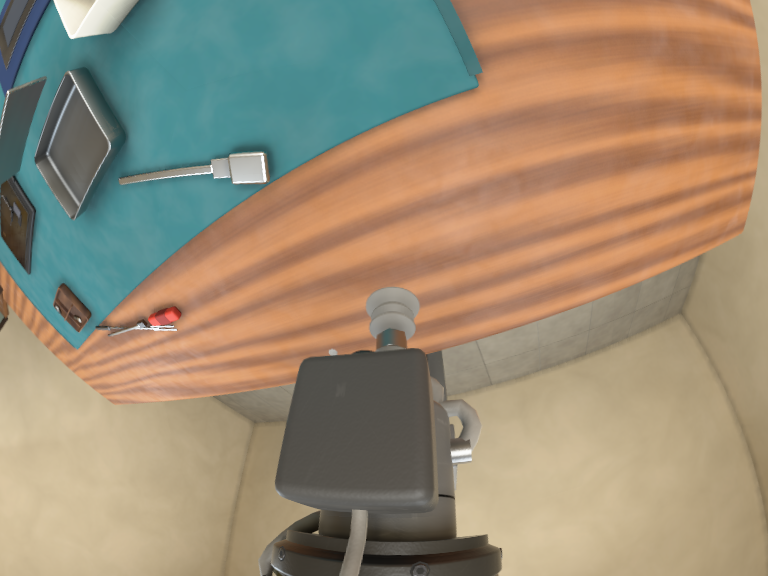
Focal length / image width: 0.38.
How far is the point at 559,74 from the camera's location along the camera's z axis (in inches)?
5.89

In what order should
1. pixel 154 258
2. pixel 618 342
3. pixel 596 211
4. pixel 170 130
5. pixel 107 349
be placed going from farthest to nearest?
pixel 618 342, pixel 107 349, pixel 154 258, pixel 596 211, pixel 170 130

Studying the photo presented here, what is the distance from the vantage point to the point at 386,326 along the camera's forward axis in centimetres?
12.0

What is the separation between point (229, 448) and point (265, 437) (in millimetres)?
375

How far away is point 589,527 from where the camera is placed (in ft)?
2.97

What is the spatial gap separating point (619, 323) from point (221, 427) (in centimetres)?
325.0

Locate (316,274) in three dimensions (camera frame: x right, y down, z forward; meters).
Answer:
(-0.068, -0.014, 0.288)

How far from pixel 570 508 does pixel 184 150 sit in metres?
1.97

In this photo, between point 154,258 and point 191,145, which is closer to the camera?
point 191,145

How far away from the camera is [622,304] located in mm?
1319

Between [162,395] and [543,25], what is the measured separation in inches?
36.89

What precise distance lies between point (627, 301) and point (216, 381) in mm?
1934

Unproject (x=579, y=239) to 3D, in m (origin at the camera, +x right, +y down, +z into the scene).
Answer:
(0.196, -0.049, 0.246)

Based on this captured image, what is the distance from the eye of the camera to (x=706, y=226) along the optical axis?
0.682 feet

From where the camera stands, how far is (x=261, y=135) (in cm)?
18.9

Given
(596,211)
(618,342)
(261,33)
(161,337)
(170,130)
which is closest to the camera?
(261,33)

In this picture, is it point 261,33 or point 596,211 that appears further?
point 596,211

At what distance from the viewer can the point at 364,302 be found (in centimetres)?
31.2

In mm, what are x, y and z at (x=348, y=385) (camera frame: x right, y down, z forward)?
(-8, 21, 61)

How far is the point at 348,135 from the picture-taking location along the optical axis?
7.54 inches

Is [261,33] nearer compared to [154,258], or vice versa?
[261,33]

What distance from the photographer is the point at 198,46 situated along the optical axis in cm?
13.4

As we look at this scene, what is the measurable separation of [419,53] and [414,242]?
0.16 metres
